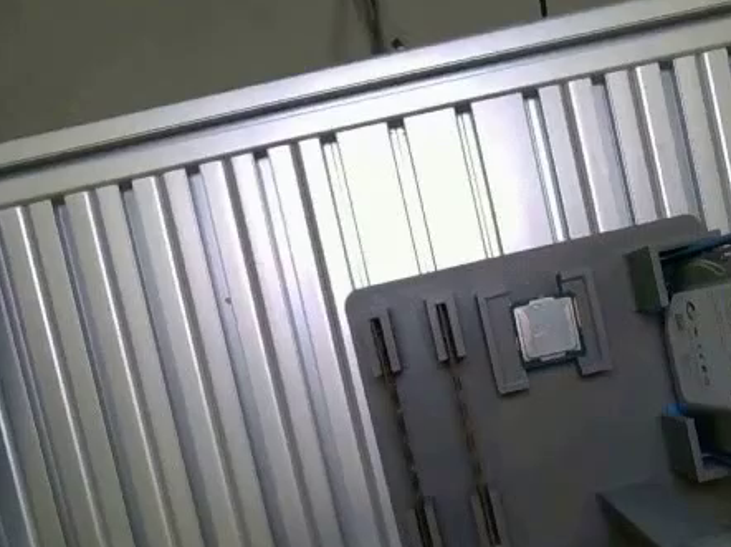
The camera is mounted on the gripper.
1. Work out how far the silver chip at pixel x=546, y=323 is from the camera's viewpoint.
It's about 355 mm away.
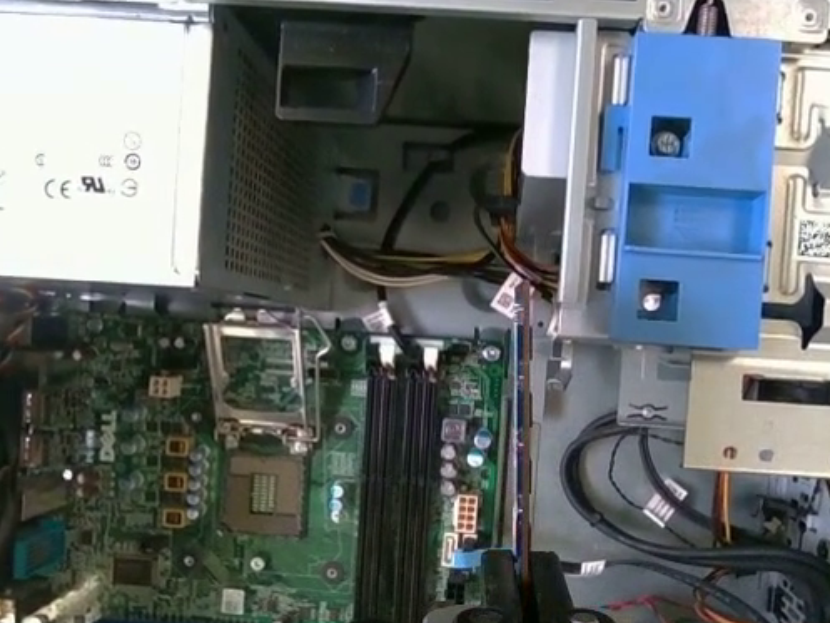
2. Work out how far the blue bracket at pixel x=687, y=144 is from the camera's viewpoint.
It's about 176 mm away.
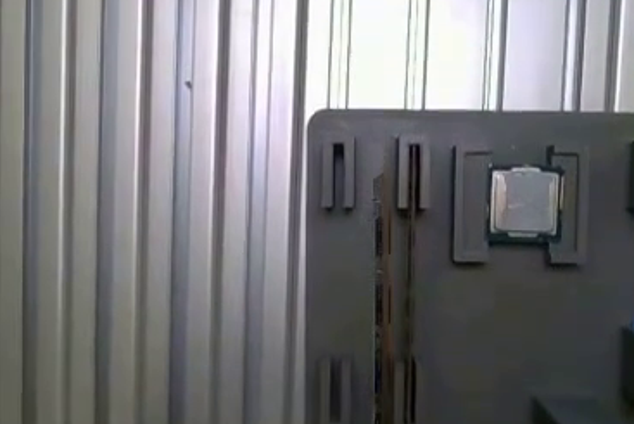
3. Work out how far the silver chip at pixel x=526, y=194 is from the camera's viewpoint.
It's about 327 mm away.
